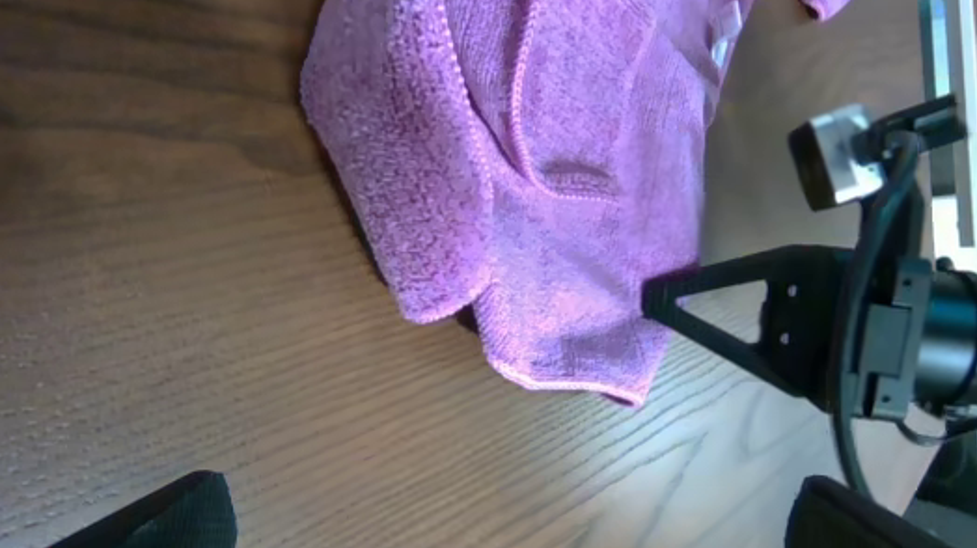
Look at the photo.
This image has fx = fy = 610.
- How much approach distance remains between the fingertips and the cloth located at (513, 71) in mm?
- Roughly 174 millimeters
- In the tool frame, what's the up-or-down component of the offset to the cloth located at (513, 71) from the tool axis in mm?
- 45 millimeters up
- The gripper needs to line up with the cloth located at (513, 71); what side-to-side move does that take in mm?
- 4 millimeters right
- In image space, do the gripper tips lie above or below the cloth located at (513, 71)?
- Below
